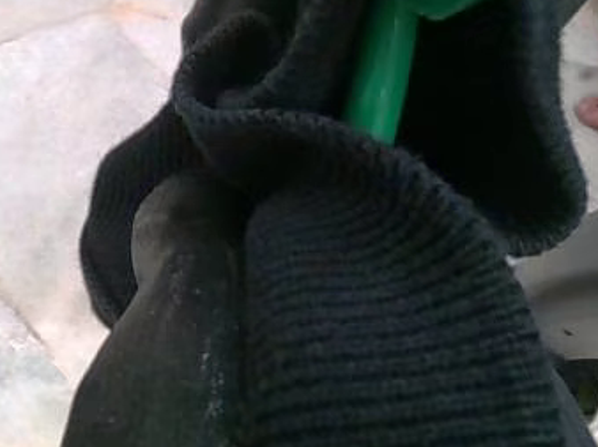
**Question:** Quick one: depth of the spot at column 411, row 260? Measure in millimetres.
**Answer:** 62 millimetres.

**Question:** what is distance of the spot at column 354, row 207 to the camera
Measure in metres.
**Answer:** It's roughly 0.065 metres from the lens.

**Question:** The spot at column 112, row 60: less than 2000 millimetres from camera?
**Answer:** yep

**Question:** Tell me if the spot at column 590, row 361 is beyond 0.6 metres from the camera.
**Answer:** nope

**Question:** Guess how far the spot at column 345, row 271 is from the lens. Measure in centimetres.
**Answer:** Somewhere near 6.2 centimetres.

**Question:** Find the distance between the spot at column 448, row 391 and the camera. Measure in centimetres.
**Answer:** The depth is 5.7 centimetres.

